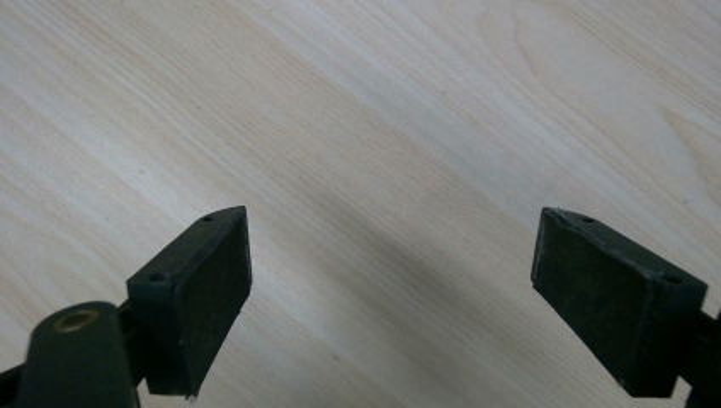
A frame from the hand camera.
Of the surface at (420, 313) and the surface at (220, 284), the camera is closer to the surface at (220, 284).
